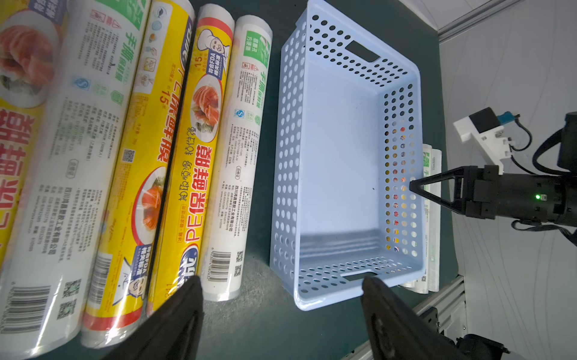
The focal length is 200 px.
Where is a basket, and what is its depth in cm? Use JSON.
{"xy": [347, 231], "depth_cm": 35.7}
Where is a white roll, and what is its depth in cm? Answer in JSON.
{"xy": [239, 136], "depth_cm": 21.8}
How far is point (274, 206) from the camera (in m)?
0.272
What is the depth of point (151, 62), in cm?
18.2
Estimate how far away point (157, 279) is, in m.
0.182
